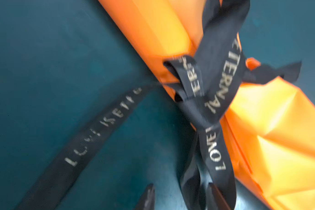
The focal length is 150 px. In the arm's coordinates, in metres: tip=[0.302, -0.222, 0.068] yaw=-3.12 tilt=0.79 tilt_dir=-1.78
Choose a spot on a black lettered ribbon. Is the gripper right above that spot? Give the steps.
Black lettered ribbon: pixel (213, 87)
Going straight down, the gripper lands at: (165, 182)
Gap right in the picture ≈ 0.028 m
Gap up in the picture ≈ 0.070 m
Picture right, in the arm's axes = (cos(yaw), sin(yaw)) = (cos(-3.12), sin(-3.12)) = (-1.000, -0.022)
Picture up, in the arm's axes = (-sin(yaw), cos(yaw)) = (0.022, -1.000)
Move = gap right · picture right + gap up · picture up = 0.028 · (-1.000, -0.022) + 0.070 · (0.022, -1.000) = (-0.026, -0.071) m
Goal = tip + move = (0.302, -0.222) + (-0.026, -0.071) = (0.276, -0.293) m
Distance to move = √((-0.026)² + (-0.071)²) = 0.076 m
Lined up (within 0.02 m)? 0.076 ≥ 0.02, so no
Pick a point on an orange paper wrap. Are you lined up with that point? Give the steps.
Orange paper wrap: pixel (153, 21)
Going straight down, the gripper lands at: (165, 182)
Gap right in the picture ≈ -0.020 m
Gap up in the picture ≈ 0.128 m
Picture right, in the arm's axes = (cos(yaw), sin(yaw)) = (cos(-3.12), sin(-3.12)) = (-1.000, -0.022)
Picture up, in the arm's axes = (-sin(yaw), cos(yaw)) = (0.022, -1.000)
Move = gap right · picture right + gap up · picture up = -0.020 · (-1.000, -0.022) + 0.128 · (0.022, -1.000) = (0.023, -0.128) m
Goal = tip + move = (0.302, -0.222) + (0.023, -0.128) = (0.325, -0.350) m
Distance to move = √(0.023² + (-0.128)²) = 0.130 m
Lined up (within 0.02 m)? 0.130 ≥ 0.02, so no
